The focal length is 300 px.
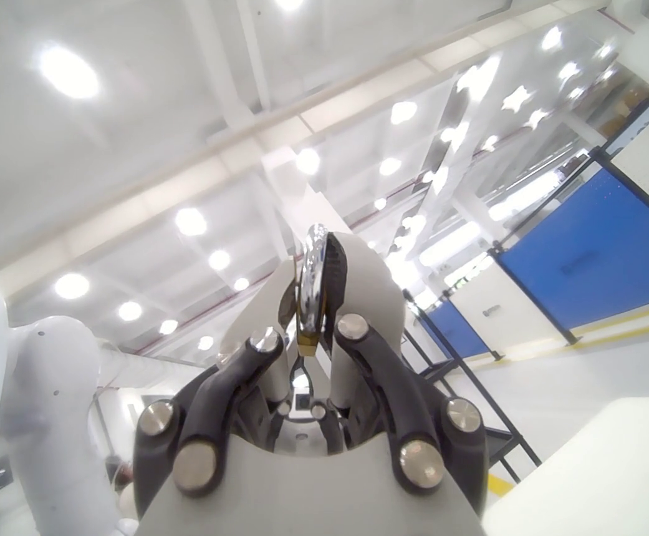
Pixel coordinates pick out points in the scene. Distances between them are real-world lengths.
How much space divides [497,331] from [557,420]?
206.9cm

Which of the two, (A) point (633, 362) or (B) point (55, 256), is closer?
(A) point (633, 362)

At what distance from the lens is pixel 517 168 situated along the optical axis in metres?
6.273

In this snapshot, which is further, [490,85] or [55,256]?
[490,85]

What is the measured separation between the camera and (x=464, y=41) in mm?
3893

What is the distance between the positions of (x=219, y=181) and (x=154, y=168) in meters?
0.917

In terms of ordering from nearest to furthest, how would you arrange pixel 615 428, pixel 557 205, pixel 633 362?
pixel 615 428
pixel 633 362
pixel 557 205

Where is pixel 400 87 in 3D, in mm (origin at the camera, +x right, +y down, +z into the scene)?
(994, -2358, 3806)

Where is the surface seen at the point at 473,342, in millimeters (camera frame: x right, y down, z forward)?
(2255, 1113, 4544)

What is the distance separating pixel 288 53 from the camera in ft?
11.162

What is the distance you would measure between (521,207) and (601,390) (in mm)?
4998

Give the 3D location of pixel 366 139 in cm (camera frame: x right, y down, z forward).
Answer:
(66.7, -206.0, 471.6)

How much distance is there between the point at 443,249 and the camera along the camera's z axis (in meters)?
6.349

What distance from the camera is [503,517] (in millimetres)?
477

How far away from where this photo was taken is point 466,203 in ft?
20.468

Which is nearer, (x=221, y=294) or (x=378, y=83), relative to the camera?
(x=378, y=83)

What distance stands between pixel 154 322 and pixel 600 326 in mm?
6625

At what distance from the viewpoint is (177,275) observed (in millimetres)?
5091

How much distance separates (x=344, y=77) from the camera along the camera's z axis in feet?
13.085

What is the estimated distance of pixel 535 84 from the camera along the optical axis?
4984mm

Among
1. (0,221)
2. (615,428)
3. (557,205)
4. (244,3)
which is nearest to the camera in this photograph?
(615,428)

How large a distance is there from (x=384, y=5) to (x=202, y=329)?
6473 mm

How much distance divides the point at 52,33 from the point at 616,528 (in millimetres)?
3989
